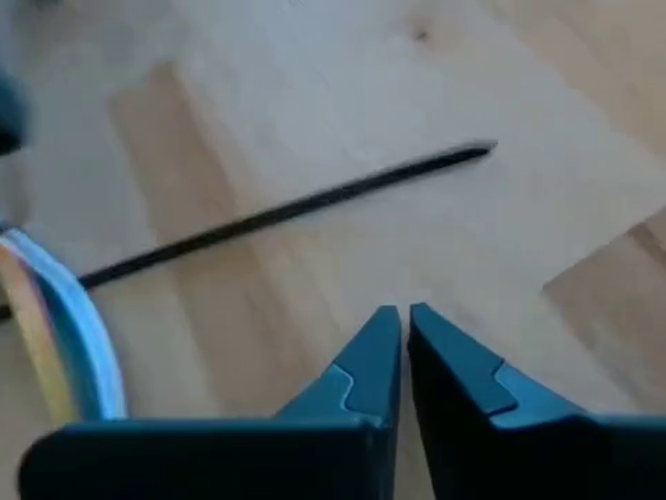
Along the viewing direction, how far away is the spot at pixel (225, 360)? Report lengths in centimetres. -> 12.9 centimetres
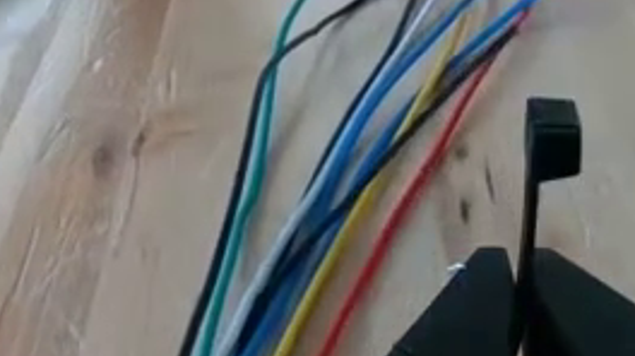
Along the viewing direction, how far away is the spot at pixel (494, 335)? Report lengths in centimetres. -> 7.5 centimetres
